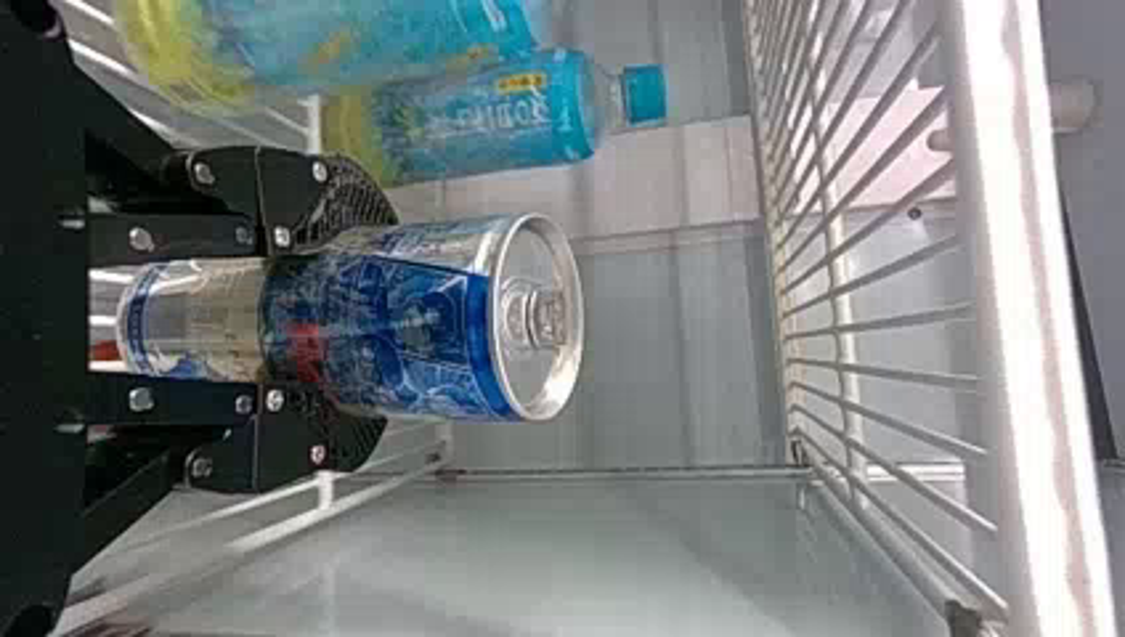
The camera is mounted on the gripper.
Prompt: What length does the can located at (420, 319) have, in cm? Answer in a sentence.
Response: The span of the can located at (420, 319) along its longest direction is 13.6 centimetres.

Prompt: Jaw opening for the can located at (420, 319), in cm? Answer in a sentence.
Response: The can located at (420, 319) measures 4.8 centimetres across.

